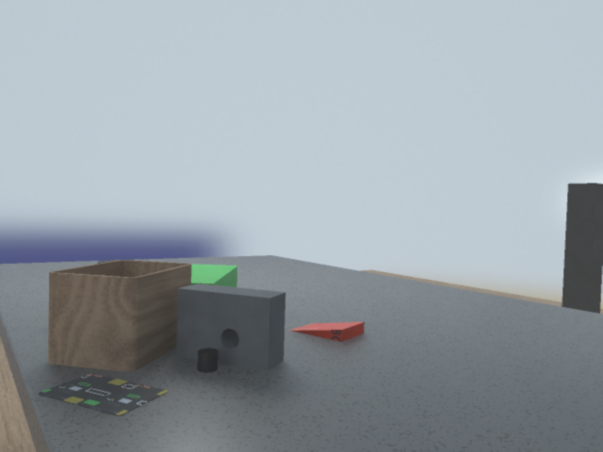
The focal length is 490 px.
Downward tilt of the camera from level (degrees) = 2 degrees
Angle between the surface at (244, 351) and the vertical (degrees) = 0 degrees
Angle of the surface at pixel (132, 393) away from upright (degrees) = 90 degrees
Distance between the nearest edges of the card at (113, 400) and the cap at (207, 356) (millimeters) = 51 mm
